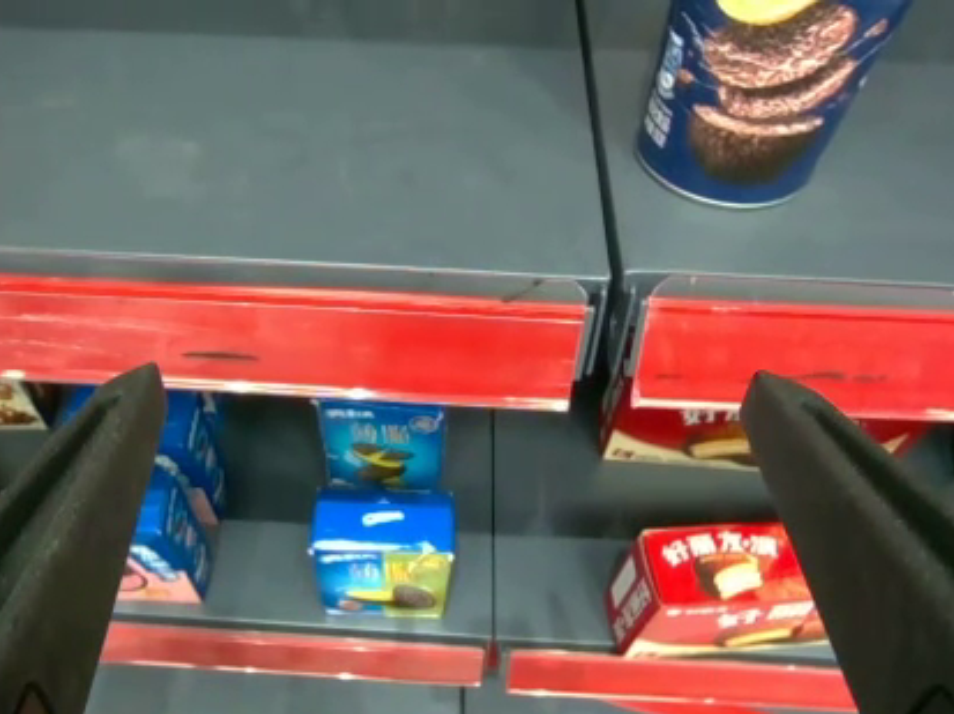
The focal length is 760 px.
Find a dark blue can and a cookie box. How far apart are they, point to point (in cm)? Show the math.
Dark blue can: pixel (765, 58), depth ≈ 26.0 cm
Cookie box: pixel (379, 532), depth ≈ 51.6 cm
Difference in the image plane ≈ 24.9 cm
Depth difference = 51.6 − 26.0 = 25.6 cm
Distance = √(difference in the image plane² + depth difference²) = √(24.9² + 25.6²) = 35.7 cm
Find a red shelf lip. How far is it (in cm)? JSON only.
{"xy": [929, 366], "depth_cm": 28.0}
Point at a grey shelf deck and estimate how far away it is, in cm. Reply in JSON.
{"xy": [333, 142], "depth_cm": 30.8}
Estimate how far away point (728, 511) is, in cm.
64.4
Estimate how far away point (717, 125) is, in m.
0.282
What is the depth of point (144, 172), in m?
0.294
